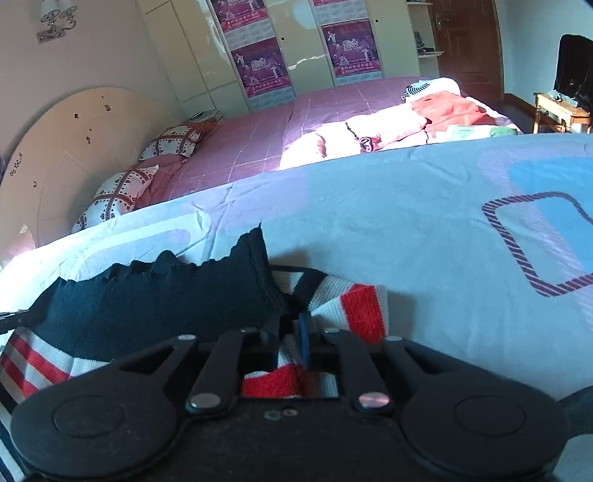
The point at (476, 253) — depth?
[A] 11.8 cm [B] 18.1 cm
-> B
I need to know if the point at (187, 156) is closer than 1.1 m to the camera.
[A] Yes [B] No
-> B
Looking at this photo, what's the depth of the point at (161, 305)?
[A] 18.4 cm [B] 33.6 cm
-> A
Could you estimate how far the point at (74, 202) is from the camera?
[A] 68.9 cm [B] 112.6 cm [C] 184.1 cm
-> B
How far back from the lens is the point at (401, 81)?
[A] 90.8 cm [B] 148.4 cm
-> B
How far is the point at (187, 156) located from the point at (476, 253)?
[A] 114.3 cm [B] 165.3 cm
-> B
